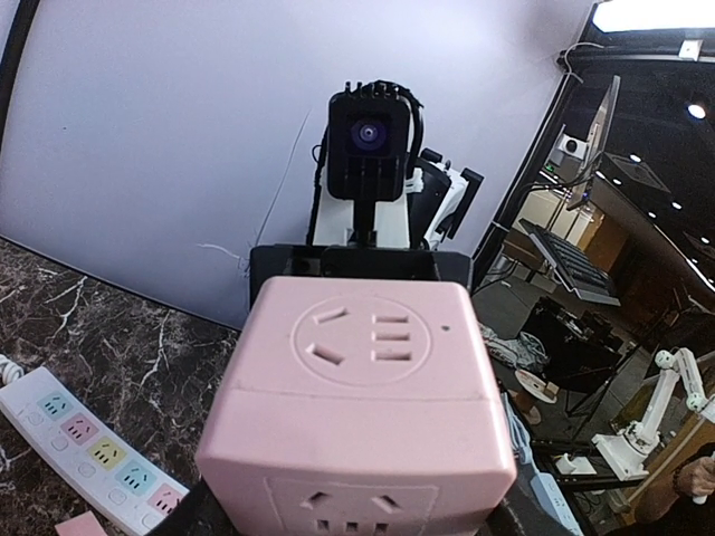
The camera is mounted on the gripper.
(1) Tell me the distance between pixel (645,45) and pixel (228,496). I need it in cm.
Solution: ~68.2 centimeters.
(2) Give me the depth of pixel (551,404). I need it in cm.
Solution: ~268.2 centimeters.
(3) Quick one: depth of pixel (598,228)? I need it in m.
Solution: ~4.401 meters.
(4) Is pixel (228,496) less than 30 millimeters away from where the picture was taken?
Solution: No.
